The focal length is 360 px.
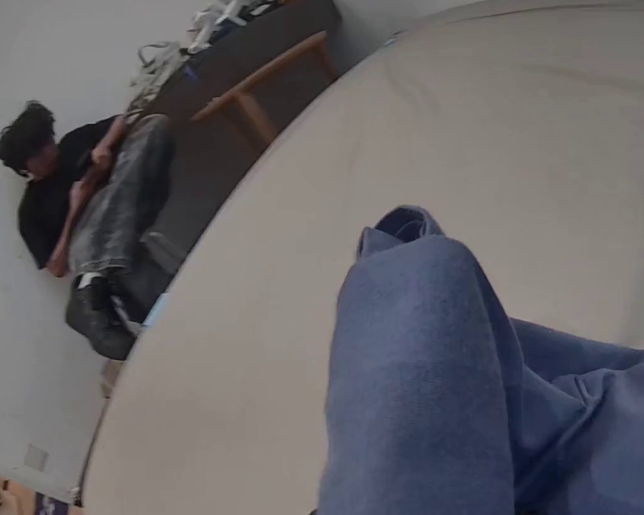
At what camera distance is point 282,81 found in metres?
0.97

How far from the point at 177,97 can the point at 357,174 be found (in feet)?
3.04

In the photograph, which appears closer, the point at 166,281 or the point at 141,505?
the point at 141,505

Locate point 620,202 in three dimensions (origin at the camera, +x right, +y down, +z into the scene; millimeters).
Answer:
(188, -49, 177)

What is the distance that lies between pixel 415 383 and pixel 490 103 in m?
0.38

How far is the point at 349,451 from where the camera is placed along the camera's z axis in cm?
7.2

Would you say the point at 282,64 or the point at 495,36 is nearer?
the point at 495,36

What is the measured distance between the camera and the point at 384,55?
30.61 inches

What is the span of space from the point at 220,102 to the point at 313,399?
33.85 inches

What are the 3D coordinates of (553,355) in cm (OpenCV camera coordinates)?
(10.1, 4.0, 12.8)

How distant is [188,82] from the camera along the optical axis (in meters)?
0.97

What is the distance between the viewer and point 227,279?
0.39 m

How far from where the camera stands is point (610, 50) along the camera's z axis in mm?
344

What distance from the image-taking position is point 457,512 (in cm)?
5.6

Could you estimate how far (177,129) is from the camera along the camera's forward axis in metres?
1.15

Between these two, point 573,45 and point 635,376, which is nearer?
point 635,376

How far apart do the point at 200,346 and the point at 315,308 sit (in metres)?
0.14

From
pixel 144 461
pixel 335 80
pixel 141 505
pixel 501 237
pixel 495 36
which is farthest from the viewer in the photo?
pixel 335 80

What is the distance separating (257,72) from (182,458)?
36.89 inches

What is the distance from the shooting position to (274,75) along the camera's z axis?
878 mm

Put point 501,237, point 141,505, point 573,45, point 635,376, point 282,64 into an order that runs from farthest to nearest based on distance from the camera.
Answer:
1. point 282,64
2. point 573,45
3. point 141,505
4. point 501,237
5. point 635,376

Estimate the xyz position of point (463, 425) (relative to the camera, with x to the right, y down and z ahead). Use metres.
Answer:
(0.030, 0.037, 0.067)

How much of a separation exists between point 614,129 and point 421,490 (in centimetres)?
32.5
